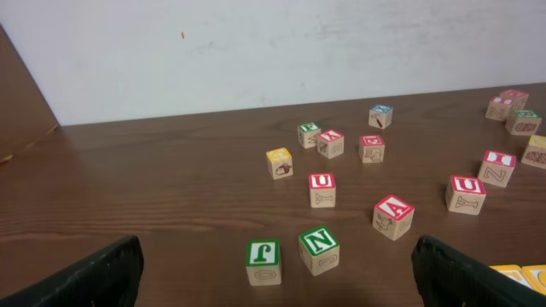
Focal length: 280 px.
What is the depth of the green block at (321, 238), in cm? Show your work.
Physical span ≈ 2.9 cm
Edges: (305, 247), (332, 233)
Span in the image = √((332 - 305)² + (247 - 233)²) = 30 px
Depth = focal length · physical span / span in the image = 280 · 2.9 / 30 = 27.1 cm
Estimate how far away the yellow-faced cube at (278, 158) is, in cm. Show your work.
Physical span ≈ 4.1 cm
Edges: (276, 149), (283, 177)
Span in the image = √((283 - 276)² + (177 - 149)²) = 29 px
Depth = focal length · physical span / span in the image = 280 · 4.1 / 29 = 39.6 cm
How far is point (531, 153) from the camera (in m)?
0.357
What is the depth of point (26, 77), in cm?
58.2
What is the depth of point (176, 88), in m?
0.602
